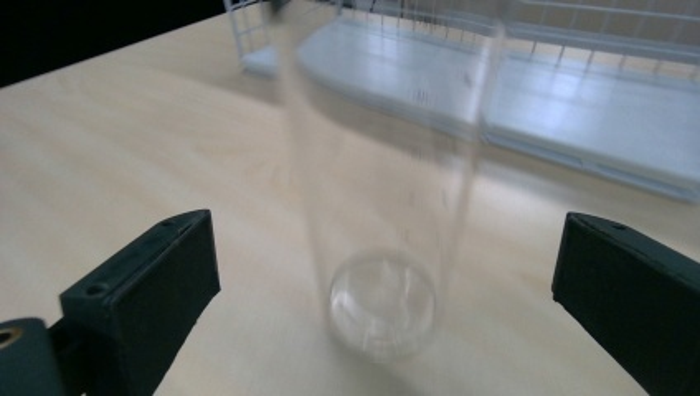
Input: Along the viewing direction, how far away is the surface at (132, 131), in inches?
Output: 12.2in.
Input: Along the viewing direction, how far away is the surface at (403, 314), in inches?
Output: 6.7in.
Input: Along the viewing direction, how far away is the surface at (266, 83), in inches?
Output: 14.5in.
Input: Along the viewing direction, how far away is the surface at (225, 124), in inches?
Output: 12.2in.
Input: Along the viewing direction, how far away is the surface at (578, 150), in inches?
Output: 9.4in.
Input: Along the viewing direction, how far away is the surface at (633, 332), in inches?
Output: 2.9in.
